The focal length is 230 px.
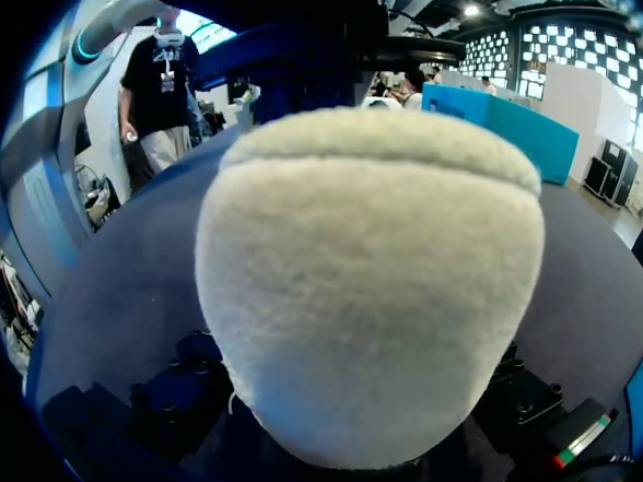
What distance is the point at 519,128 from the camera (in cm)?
25.6

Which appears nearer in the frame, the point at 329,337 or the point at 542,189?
the point at 329,337

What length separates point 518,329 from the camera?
0.347ft

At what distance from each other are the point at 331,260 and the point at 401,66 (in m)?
0.100

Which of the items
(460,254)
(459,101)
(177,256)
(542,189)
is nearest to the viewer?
(460,254)

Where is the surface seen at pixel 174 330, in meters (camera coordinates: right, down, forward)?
(-0.105, 0.062, 0.129)

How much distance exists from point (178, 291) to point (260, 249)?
0.161m

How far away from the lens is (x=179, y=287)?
160 millimetres

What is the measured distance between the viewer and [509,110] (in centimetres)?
24.3

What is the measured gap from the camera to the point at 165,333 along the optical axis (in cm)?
12.6

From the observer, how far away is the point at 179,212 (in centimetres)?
25.5

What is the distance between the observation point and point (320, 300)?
39 millimetres

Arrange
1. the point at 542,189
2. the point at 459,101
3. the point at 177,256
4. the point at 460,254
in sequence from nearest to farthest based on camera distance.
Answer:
1. the point at 460,254
2. the point at 177,256
3. the point at 542,189
4. the point at 459,101

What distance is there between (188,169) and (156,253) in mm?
257

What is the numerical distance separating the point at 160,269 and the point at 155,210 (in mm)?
146

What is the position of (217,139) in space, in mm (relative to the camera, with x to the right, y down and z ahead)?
(-307, -287, 569)

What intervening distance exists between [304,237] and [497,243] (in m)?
0.034

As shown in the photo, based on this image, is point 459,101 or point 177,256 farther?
point 459,101

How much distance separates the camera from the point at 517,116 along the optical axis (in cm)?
24.4

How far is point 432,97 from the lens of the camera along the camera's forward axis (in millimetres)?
467

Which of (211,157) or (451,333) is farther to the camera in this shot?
(211,157)

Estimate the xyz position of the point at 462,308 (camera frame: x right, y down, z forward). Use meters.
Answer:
(0.025, 0.012, 0.035)

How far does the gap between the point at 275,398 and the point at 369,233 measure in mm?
49
